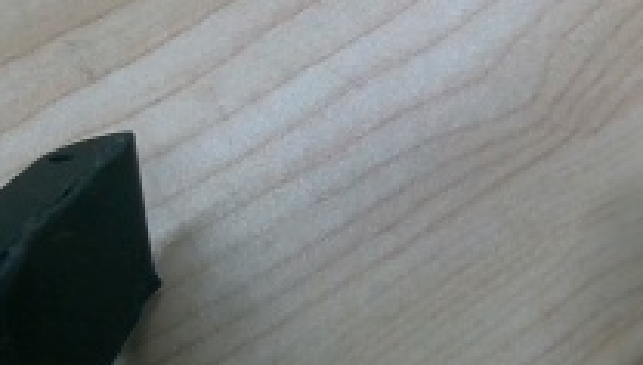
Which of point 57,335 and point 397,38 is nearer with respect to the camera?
point 57,335

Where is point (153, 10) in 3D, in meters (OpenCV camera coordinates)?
(-0.030, -0.031, 0.123)

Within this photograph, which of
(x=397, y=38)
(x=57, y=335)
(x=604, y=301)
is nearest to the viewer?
(x=57, y=335)

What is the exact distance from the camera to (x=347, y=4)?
0.12 meters

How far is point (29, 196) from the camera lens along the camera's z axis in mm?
74

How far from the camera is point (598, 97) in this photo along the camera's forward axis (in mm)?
111

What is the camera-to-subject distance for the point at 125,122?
0.374 ft

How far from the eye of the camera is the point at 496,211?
0.339 feet

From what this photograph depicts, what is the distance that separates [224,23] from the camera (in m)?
0.12

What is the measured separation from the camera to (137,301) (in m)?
0.09

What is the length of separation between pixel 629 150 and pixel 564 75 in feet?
0.06

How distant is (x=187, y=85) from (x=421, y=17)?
4.3 centimetres

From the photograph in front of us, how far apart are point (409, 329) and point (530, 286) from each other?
19mm

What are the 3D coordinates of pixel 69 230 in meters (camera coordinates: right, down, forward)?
(-0.026, 0.005, 0.073)

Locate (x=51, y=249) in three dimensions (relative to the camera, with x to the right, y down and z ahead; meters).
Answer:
(-0.027, 0.007, 0.069)

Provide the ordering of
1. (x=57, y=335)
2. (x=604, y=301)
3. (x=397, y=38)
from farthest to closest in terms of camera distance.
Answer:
(x=397, y=38)
(x=604, y=301)
(x=57, y=335)

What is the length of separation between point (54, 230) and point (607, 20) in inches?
3.85

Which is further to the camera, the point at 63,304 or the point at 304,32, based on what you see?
the point at 304,32

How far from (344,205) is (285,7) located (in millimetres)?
40

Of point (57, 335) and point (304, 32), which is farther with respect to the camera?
point (304, 32)

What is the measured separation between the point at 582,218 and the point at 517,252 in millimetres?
12

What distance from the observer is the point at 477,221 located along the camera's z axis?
4.05 inches

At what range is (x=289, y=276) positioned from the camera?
0.331 feet
